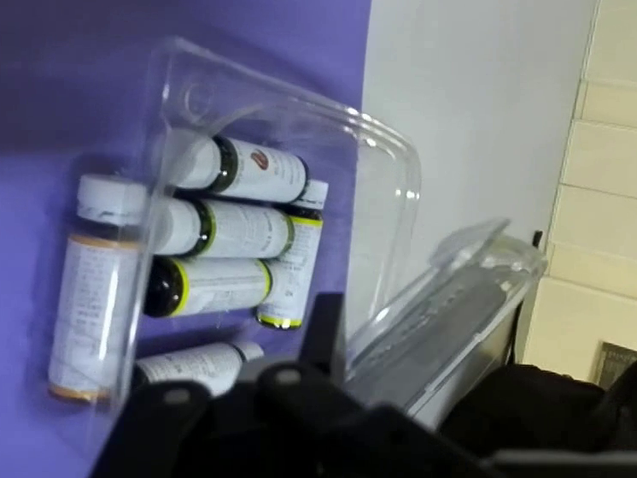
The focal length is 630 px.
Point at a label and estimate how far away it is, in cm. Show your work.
Pixel: (270, 180)
Opposite edges: (260, 200), (268, 148)
Size in pixels = √((268 − 260)² + (200 − 148)²) = 53 px
Physical size ≈ 2.3 cm
Depth = focal length × physical size ÷ size in pixels = 630 × 2.3 ÷ 53 = 27.3 cm
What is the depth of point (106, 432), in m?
0.242
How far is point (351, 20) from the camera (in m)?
0.342
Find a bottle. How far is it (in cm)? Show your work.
Pixel: (107, 232)
Opposite edges: (81, 400), (114, 177)
Size in pixels = √((114 − 81)² + (400 − 177)²) = 225 px
Physical size ≈ 7.6 cm
Depth = focal length × physical size ÷ size in pixels = 630 × 7.6 ÷ 225 = 21.3 cm
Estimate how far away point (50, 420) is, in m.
0.230
